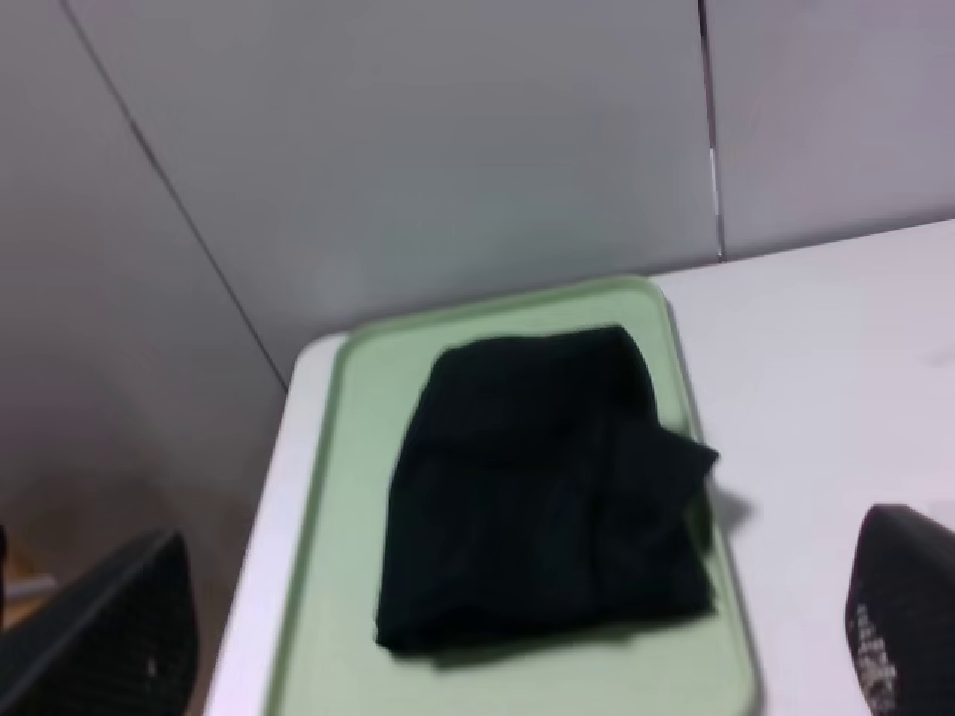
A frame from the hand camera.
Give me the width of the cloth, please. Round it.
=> 18 cm.
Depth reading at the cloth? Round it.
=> 52 cm.
